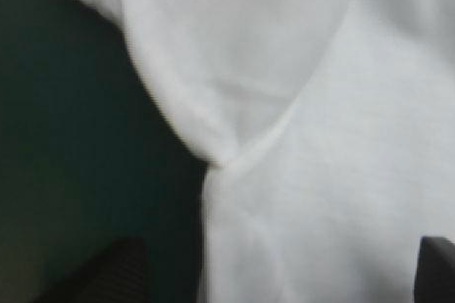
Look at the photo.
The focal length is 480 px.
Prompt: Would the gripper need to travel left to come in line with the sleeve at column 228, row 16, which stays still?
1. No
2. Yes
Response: 2. Yes

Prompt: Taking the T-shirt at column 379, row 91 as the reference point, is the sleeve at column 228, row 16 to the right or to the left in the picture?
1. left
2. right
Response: 1. left

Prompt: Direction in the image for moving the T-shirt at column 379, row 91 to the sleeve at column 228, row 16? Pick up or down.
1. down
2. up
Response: 2. up

